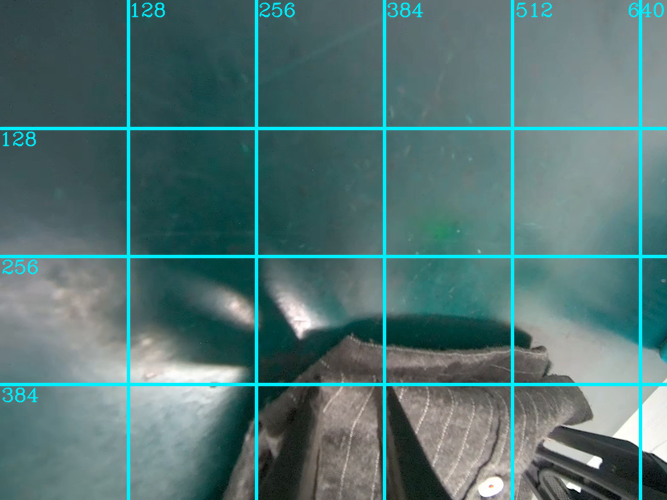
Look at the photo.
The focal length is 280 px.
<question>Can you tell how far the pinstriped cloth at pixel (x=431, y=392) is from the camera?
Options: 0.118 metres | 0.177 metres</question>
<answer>0.118 metres</answer>
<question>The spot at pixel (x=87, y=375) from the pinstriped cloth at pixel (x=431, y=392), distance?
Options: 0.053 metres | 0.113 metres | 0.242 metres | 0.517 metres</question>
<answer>0.113 metres</answer>
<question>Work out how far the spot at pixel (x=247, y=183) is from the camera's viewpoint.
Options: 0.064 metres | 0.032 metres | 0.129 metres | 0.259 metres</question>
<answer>0.064 metres</answer>
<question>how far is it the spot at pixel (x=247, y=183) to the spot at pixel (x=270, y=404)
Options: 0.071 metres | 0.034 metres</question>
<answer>0.071 metres</answer>
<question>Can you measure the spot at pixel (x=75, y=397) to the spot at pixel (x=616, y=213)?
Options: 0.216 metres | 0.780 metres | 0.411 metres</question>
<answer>0.216 metres</answer>
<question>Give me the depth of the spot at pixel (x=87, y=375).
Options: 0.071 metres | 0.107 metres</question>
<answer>0.071 metres</answer>
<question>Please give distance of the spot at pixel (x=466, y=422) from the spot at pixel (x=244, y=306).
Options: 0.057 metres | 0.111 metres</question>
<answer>0.111 metres</answer>
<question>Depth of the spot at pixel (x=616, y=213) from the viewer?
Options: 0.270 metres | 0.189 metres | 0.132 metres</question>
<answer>0.132 metres</answer>
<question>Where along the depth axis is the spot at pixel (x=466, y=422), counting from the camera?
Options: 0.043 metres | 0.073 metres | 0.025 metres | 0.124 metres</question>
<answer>0.124 metres</answer>
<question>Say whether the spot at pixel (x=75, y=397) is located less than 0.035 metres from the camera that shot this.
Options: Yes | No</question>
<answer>No</answer>
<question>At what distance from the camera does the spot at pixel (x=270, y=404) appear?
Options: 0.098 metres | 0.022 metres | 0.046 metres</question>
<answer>0.098 metres</answer>
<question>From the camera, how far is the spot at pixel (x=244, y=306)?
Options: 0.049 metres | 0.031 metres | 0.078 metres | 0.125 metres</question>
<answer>0.078 metres</answer>
